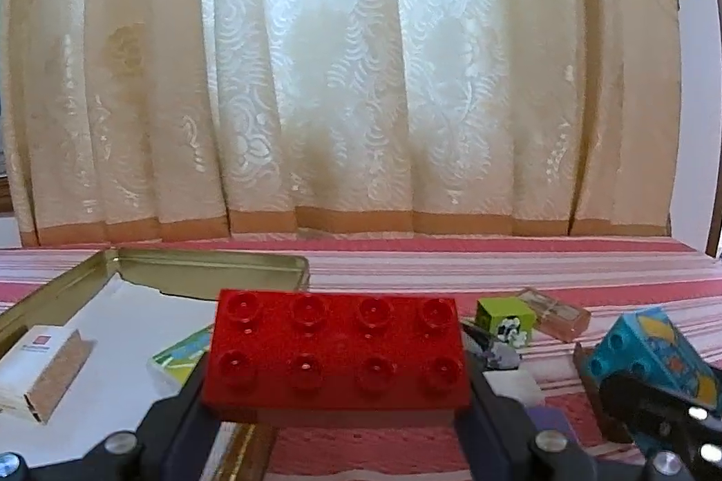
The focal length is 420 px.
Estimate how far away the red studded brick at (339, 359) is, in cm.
9.9
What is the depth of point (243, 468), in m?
0.15
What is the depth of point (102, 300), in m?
0.33
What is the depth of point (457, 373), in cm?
9.4
